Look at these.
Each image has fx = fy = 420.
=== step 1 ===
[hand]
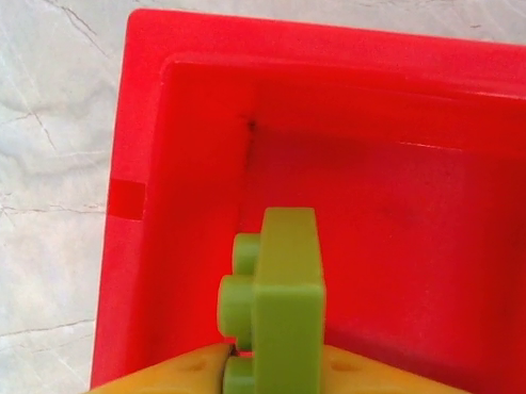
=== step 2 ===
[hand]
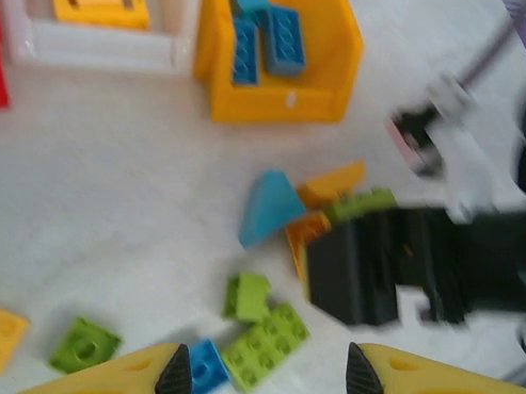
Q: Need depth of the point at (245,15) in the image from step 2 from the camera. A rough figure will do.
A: Approximately 366 mm
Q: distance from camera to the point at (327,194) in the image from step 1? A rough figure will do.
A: Approximately 147 mm
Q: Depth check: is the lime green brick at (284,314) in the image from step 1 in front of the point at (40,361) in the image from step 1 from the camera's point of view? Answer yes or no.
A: Yes
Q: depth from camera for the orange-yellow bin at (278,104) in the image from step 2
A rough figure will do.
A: Approximately 335 mm
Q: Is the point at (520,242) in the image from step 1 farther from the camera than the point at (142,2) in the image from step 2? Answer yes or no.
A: No
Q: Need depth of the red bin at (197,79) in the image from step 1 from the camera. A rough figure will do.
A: Approximately 77 mm
